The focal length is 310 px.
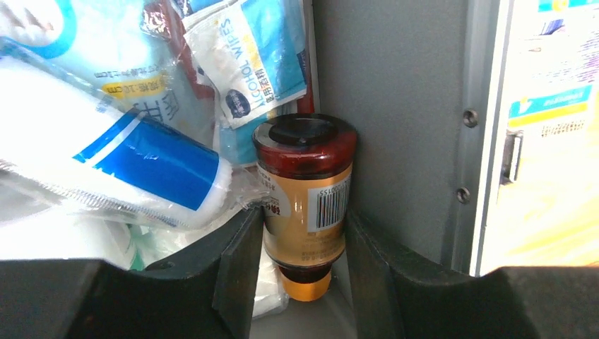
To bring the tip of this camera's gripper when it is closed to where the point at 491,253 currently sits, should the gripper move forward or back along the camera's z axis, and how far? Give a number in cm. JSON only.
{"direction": "forward", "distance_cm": 12.1}

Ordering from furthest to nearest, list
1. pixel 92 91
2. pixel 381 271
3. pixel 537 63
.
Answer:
pixel 537 63
pixel 92 91
pixel 381 271

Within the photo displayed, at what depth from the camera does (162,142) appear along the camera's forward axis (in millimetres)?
104

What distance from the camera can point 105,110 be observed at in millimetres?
97

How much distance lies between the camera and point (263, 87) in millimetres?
127

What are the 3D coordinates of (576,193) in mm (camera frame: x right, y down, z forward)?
(254, 20, 281)

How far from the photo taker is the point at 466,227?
0.282 ft

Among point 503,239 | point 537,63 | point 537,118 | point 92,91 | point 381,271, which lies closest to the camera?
point 381,271

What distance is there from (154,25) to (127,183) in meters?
0.056

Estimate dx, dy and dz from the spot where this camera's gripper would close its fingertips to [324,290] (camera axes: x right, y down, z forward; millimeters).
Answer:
(11, 41, 5)

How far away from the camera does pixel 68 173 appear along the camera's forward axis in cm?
9.0

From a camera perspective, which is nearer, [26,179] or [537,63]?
[26,179]

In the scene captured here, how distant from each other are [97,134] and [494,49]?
4.31 inches

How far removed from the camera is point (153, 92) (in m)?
0.112

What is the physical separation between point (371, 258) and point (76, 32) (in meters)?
0.119

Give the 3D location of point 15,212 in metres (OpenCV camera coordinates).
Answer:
(-0.092, 0.013, 0.096)

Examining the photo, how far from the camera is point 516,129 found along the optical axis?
9.19 inches

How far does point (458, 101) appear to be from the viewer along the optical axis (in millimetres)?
78

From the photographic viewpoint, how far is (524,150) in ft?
0.797

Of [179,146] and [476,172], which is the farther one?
[179,146]

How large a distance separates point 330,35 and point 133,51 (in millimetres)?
77

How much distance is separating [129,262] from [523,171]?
28.5cm

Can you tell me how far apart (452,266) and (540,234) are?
262 millimetres

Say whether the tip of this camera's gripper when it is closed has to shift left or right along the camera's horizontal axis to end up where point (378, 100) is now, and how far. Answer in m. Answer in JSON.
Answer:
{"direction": "right", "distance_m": 0.028}

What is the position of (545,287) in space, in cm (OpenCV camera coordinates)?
(2.6, 1.2, 3.3)

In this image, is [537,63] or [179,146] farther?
[537,63]

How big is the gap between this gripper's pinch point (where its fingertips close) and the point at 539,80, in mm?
204
